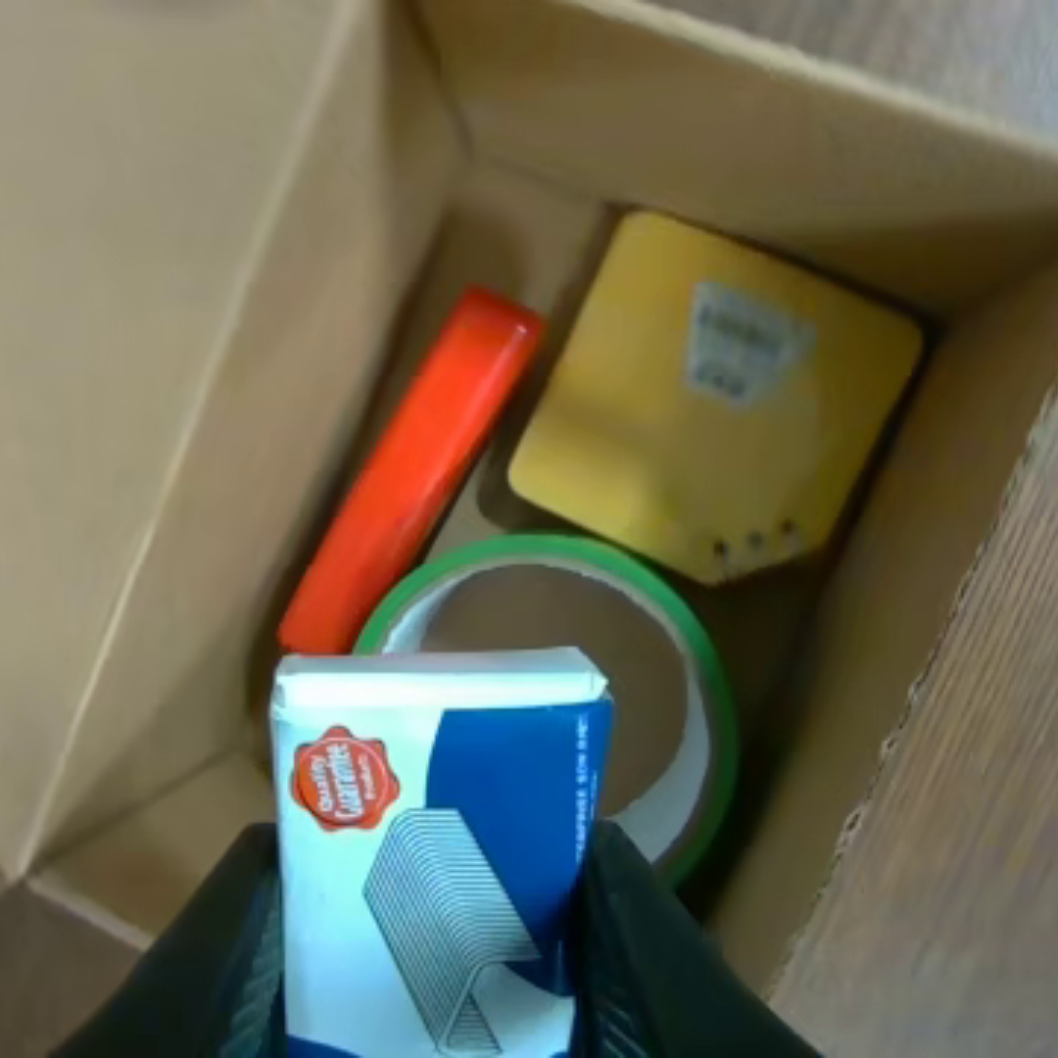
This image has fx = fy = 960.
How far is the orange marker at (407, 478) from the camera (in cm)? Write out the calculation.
Actual size: about 2.2 cm
Opposite edges: (371, 458), (447, 502)
Size in pixels = sqrt((447 - 371)^2 + (502 - 458)^2) = 88 px
Depth = focal length * actual size / size in pixels = 960 * 2.2 / 88 = 24.0 cm
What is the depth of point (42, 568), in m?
0.184
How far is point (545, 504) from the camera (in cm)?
24.7
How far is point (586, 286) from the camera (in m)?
0.253
